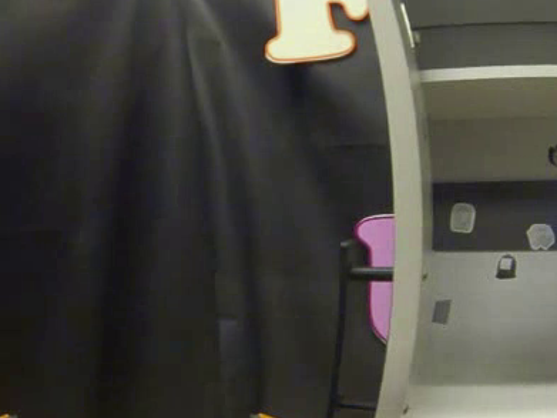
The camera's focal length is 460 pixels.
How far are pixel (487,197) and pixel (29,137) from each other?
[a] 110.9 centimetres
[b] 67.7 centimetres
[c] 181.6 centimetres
b
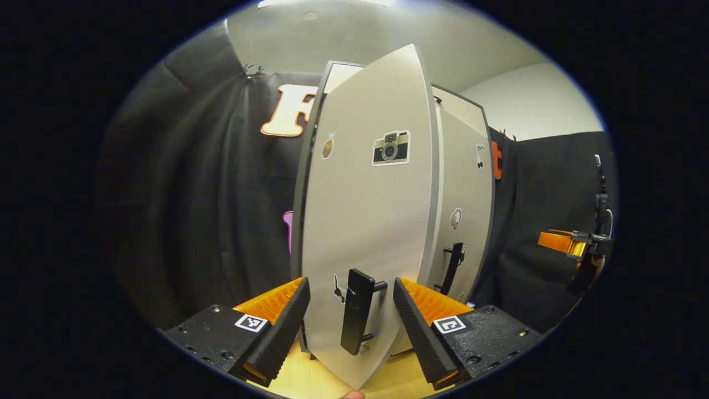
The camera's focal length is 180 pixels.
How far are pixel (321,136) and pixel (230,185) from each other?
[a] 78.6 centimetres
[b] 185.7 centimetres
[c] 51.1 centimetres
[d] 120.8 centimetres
c
